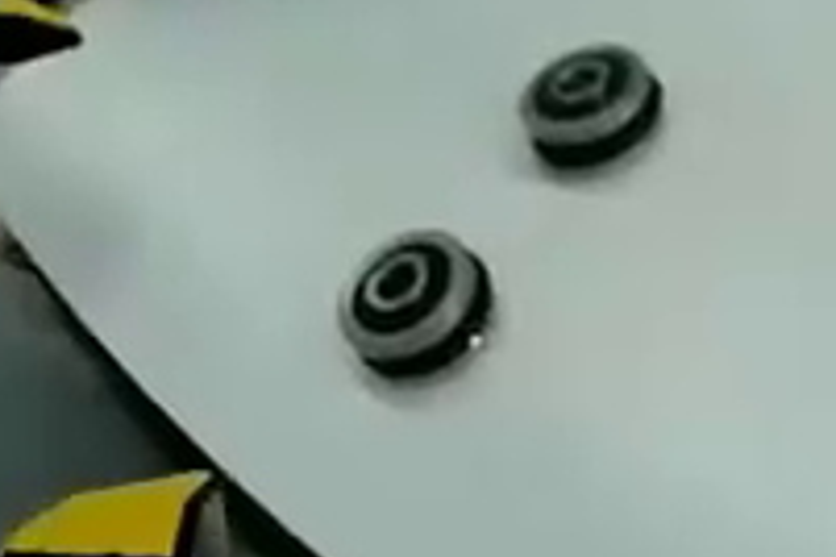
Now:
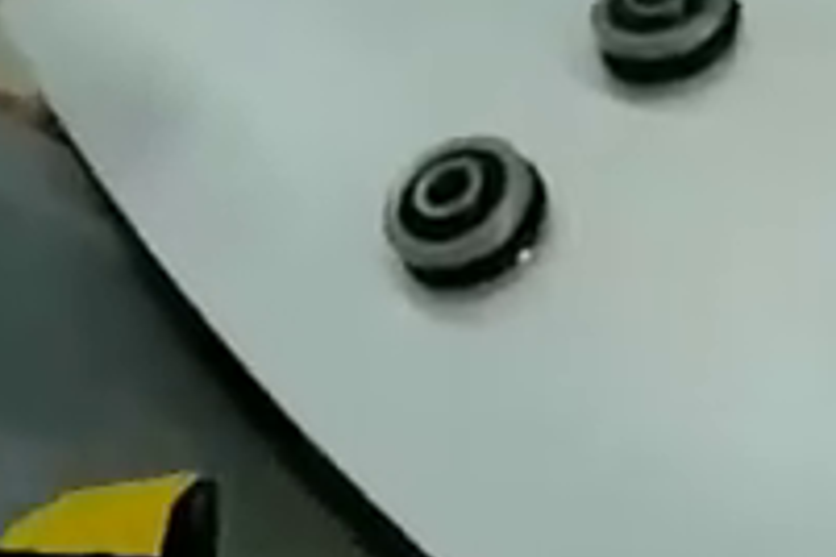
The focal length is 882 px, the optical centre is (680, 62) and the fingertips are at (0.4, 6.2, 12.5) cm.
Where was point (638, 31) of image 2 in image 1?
[565, 117]
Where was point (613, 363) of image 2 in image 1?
[565, 433]
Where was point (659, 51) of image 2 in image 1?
[586, 135]
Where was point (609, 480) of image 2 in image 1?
[571, 542]
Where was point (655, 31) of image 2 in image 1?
[581, 116]
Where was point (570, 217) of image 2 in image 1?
[514, 302]
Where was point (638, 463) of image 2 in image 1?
[597, 524]
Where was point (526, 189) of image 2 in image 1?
[470, 278]
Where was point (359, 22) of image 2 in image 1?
[299, 133]
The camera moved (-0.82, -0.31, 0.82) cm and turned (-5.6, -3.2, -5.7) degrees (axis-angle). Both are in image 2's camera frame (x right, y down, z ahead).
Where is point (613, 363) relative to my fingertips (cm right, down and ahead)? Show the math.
Match in image 1: (565, 433)
Lens distortion: too large to triangulate
Depth by eye ≈ 19.7 cm
Right of the camera ≈ -1.6 cm
Down from the camera ≈ 7.0 cm
Offset = (right, down, depth) - fingertips = (-1.6, 7.0, 19.7) - (0.4, 6.2, 12.5) = (-2.0, 0.8, 7.2) cm
Between the fingers? no
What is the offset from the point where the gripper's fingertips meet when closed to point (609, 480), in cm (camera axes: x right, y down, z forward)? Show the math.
Match in image 1: (571, 542)
Lens distortion: too large to triangulate
Depth by eye ≈ 17.5 cm
Right of the camera ≈ -1.5 cm
Down from the camera ≈ 9.0 cm
Offset = (right, down, depth) - fingertips = (-1.5, 9.0, 17.5) - (0.4, 6.2, 12.5) = (-1.9, 2.8, 5.0) cm
Between the fingers? no
